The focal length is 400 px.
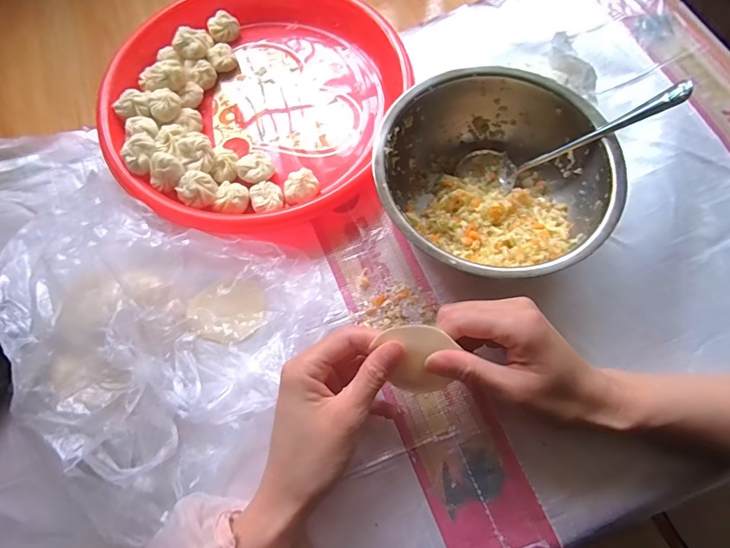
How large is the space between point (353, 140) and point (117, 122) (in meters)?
0.229

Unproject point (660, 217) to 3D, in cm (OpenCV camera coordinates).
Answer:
(26.5, -5.1, 36.2)

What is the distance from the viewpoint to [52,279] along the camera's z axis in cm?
26.9

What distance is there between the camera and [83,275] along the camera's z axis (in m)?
0.270

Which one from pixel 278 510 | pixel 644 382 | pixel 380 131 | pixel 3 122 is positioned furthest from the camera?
pixel 3 122

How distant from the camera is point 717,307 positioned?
33.9cm

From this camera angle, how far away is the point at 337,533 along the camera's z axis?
29.2 centimetres

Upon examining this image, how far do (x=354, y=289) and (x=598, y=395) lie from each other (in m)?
0.195

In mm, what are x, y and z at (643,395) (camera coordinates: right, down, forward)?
(182, 79, 264)

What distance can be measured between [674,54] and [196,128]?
0.508 m

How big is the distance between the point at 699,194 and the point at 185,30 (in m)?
0.527

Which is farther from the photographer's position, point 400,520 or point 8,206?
point 8,206

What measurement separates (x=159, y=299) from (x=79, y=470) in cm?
12.0

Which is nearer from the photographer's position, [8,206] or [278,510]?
[278,510]

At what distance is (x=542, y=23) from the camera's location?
17.87 inches

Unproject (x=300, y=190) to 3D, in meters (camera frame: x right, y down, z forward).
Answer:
(-0.058, -0.076, 0.364)

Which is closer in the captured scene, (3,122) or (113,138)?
(113,138)

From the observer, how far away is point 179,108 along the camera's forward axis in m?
0.398

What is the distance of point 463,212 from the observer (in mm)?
358

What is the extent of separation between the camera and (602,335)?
0.332 metres

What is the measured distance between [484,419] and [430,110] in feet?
0.866

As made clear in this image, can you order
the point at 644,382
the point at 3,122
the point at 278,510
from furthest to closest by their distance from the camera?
the point at 3,122 > the point at 644,382 > the point at 278,510

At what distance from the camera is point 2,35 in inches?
18.96
